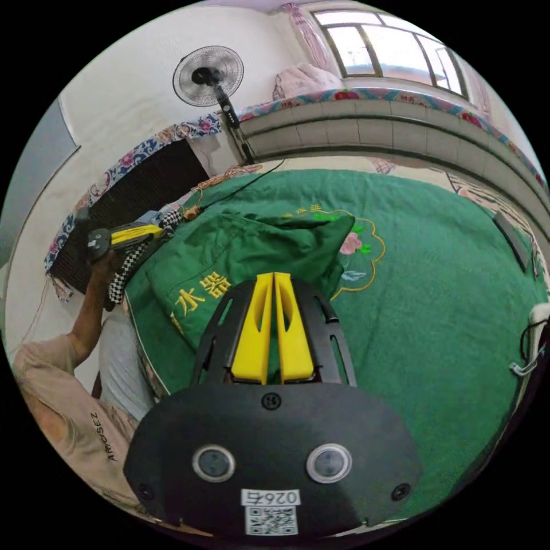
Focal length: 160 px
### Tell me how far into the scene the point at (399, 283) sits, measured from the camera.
Approximately 21.2 cm.

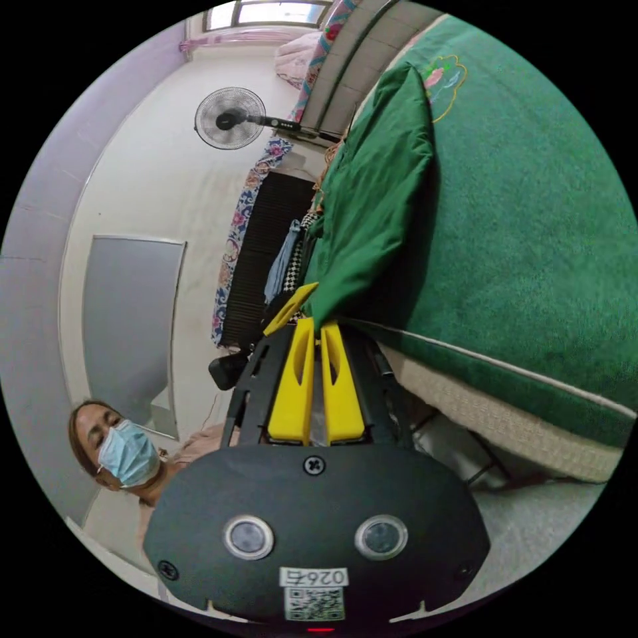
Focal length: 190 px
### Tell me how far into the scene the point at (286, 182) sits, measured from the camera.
Approximately 119.3 cm.

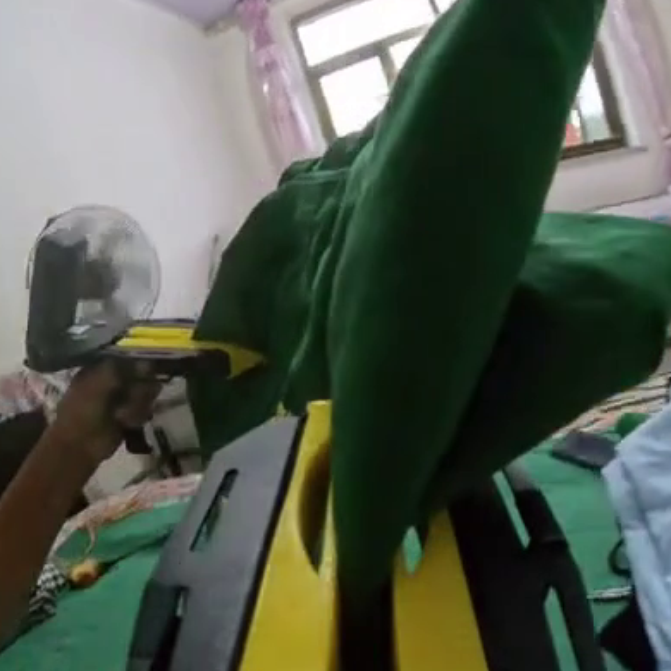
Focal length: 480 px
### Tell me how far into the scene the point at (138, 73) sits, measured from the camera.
Approximately 287.6 cm.

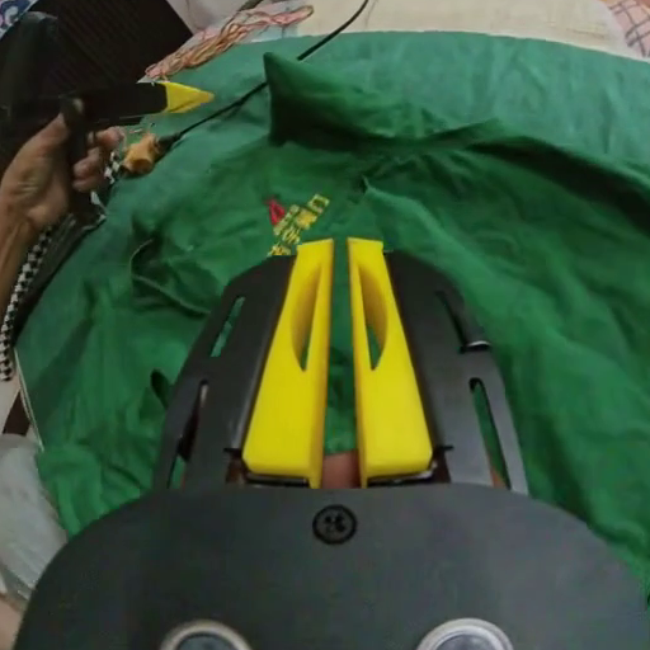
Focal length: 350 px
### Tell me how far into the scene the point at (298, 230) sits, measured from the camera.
Approximately 32.4 cm.

